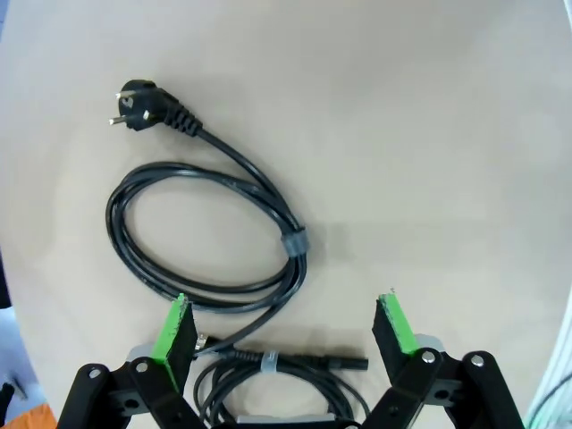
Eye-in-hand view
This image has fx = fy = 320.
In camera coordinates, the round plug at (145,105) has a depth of 8 inches.
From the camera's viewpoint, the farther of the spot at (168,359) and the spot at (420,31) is the spot at (420,31).
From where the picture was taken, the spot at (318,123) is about 8 inches away.
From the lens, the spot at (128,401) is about 4 inches away.
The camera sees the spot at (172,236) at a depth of 9 inches.
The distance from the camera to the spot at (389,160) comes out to 8 inches.
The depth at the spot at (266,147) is 9 inches.
